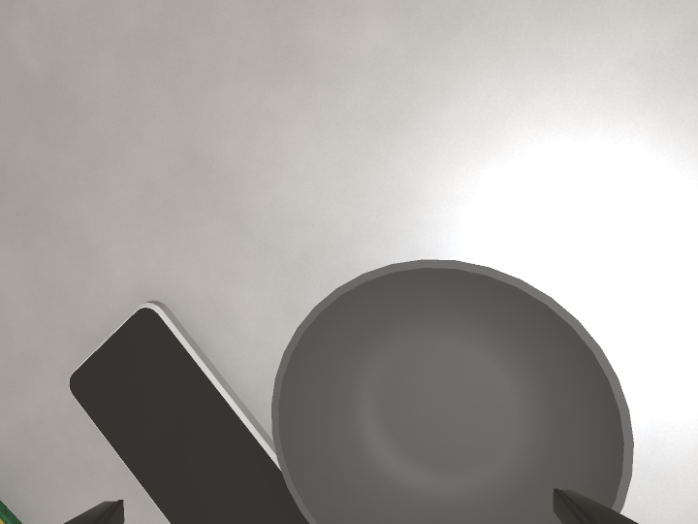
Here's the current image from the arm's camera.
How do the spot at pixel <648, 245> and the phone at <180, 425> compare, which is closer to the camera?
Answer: spot at pixel <648, 245>
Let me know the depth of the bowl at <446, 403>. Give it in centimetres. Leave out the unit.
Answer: 24.6
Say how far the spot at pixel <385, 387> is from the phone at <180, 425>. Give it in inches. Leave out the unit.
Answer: 3.9
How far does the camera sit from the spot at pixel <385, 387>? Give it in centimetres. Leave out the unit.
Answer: 25.3
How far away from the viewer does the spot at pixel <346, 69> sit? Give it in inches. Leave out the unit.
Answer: 9.6
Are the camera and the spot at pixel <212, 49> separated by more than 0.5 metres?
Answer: No
